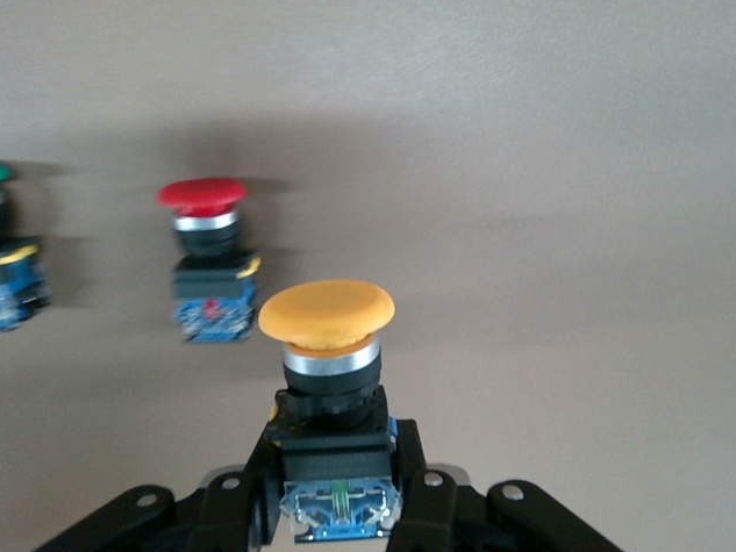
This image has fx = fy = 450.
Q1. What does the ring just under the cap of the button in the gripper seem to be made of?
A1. It seems to be made of shiny metal.

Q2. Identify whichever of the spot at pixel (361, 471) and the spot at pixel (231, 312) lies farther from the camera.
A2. The spot at pixel (231, 312)

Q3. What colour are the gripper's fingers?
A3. The gripper's fingers are black.

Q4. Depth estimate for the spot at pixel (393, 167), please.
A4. Approx. 22.8 centimetres

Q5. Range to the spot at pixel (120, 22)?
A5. Approx. 19.9 centimetres

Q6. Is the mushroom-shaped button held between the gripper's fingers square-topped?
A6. No, its top is round.

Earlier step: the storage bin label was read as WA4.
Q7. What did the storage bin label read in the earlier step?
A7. The storage bin label read WA4.

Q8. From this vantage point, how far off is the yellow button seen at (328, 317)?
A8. Approx. 12.8 centimetres

